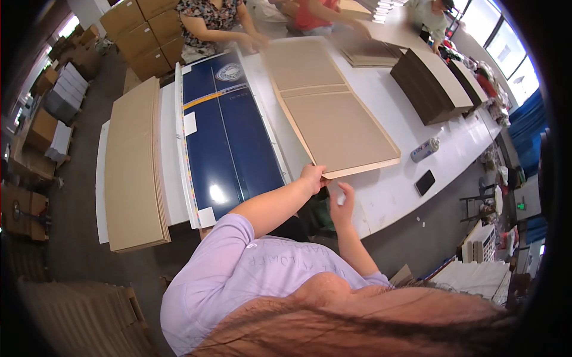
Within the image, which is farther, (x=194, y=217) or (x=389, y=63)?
(x=389, y=63)

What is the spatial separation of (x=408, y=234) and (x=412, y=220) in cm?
14.4

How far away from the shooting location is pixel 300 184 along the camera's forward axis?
45.9cm

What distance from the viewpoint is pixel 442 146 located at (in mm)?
720

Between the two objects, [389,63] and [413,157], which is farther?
[389,63]

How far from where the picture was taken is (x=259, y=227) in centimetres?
38.8

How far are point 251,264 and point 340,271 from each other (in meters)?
0.164

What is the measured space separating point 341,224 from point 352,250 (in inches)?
3.34

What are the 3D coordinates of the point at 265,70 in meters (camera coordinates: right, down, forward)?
(-0.046, -0.563, 0.854)

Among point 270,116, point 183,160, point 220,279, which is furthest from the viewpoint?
point 270,116

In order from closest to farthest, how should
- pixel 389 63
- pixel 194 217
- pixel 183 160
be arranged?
pixel 194 217
pixel 183 160
pixel 389 63

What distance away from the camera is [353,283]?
262 mm

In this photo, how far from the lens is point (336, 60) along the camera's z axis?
34.02 inches

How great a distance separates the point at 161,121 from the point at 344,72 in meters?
1.011

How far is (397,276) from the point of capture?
3.327 ft

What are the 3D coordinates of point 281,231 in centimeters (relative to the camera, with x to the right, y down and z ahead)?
(2.6, 20.0, 63.7)

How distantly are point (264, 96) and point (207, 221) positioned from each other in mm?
596

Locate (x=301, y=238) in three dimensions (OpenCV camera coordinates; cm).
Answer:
(10.3, 23.0, 64.8)

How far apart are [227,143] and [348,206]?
520 millimetres

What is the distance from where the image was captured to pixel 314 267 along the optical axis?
298 mm

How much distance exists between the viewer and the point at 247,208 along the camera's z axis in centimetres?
39.4

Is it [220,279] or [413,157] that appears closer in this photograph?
[220,279]

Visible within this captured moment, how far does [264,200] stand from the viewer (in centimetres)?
40.0
